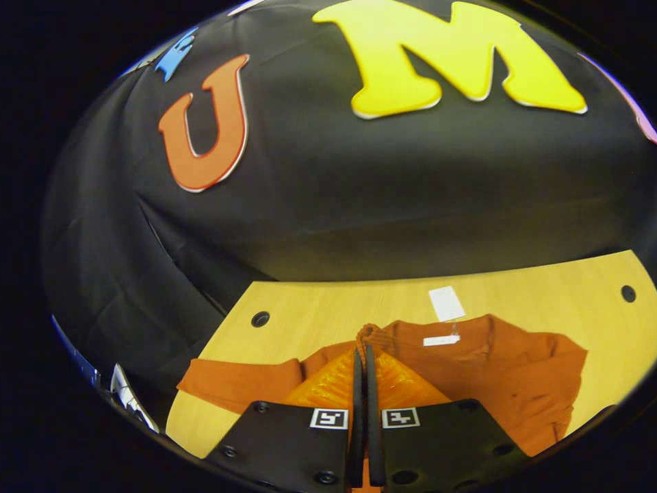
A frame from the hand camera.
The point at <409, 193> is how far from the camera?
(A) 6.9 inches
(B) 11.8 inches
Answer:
B
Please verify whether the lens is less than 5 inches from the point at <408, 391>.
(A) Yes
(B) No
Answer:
A
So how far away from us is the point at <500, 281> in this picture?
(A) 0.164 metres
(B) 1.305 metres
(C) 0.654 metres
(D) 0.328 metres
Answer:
D
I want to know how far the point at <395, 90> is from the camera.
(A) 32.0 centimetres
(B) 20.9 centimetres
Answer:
B
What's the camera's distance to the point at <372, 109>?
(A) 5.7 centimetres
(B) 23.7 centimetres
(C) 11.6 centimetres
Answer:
B
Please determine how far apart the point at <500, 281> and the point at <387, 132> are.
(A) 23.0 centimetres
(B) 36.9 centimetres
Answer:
B
